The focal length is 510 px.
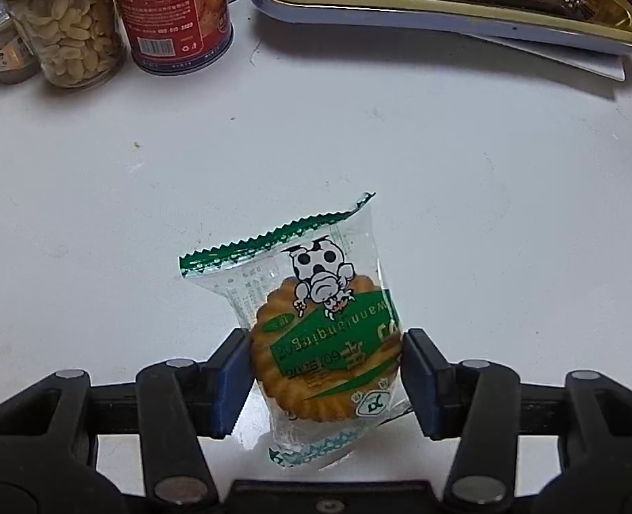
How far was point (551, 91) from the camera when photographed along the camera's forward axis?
31.4cm

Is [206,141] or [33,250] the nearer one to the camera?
[33,250]

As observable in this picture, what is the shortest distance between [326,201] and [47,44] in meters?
0.203

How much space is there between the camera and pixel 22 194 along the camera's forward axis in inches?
10.78

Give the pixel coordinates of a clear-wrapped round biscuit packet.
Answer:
(321, 330)

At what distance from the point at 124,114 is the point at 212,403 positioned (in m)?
0.252

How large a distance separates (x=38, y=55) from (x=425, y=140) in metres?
0.255

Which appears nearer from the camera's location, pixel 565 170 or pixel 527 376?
pixel 527 376

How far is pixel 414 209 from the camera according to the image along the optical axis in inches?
10.65

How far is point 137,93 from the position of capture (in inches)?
12.17

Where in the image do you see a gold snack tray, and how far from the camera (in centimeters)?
[435, 9], 27.7 centimeters

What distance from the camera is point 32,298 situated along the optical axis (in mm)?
245

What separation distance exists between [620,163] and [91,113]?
0.355 meters

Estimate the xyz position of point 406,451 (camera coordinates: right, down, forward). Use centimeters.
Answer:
(4.0, 8.9, 21.5)

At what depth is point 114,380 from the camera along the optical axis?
8.96 inches

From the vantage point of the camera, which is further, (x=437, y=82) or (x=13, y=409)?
(x=437, y=82)

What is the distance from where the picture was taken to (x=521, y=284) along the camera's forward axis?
0.251 meters

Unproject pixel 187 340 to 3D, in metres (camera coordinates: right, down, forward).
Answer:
(-0.062, 0.041, 0.238)

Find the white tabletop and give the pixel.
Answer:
[395, 159]

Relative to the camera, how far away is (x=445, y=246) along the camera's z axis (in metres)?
0.261
